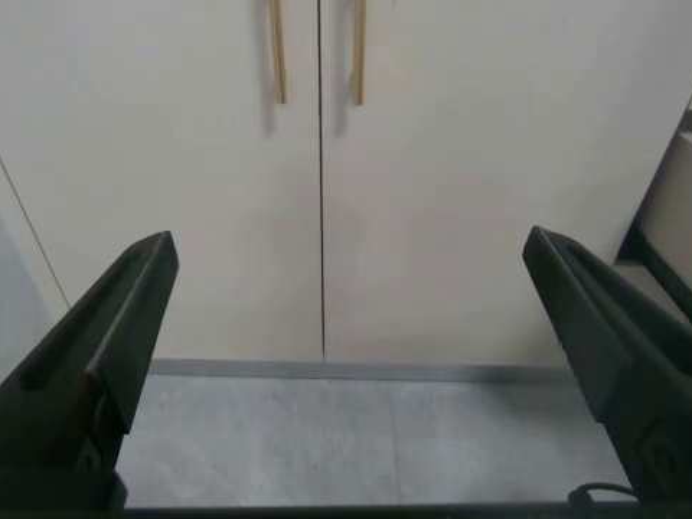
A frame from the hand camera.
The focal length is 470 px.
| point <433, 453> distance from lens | 76.1 centimeters |
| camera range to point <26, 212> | 56.0 centimeters |
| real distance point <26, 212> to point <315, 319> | 39.7 centimeters |
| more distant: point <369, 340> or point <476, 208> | point <369, 340> |
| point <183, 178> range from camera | 53.7 centimeters |
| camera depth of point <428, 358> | 74.4 centimeters |
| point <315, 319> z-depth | 69.0 centimeters |
